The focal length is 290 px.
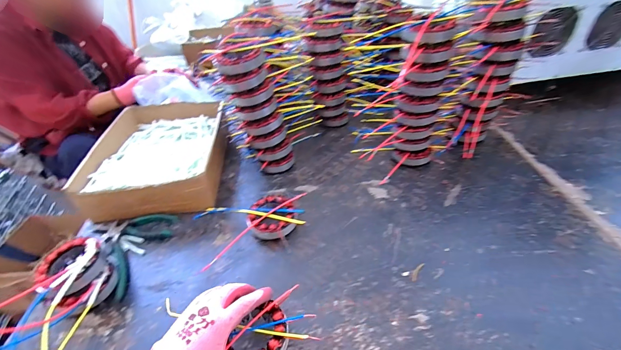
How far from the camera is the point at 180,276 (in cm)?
46.2

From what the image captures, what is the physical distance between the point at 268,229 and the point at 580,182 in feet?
1.951

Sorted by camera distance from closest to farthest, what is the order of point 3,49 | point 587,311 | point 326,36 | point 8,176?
point 587,311, point 326,36, point 3,49, point 8,176

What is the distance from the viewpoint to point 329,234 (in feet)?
1.691

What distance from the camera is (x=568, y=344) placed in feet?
1.168

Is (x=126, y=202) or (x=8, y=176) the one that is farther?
(x=8, y=176)

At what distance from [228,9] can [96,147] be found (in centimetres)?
122.9

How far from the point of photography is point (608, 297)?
40.2 centimetres

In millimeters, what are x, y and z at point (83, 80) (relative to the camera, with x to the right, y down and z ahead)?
(-686, -284, 880)

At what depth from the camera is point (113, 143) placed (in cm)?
63.4

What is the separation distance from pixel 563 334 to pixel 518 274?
84mm

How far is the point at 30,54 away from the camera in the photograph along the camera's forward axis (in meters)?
0.753

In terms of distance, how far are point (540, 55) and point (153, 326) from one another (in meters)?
1.011

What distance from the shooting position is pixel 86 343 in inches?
15.42

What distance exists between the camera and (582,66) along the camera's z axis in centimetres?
79.1

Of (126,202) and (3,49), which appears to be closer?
(126,202)

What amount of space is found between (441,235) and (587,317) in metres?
0.199

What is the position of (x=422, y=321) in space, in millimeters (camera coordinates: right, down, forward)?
(150, 197, 392)

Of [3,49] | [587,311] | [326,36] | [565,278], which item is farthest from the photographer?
[3,49]

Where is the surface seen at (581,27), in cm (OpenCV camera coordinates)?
(67.1, -36.6, 72.2)

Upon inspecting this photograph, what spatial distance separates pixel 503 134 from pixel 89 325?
87.0 centimetres

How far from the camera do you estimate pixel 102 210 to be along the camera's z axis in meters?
0.534
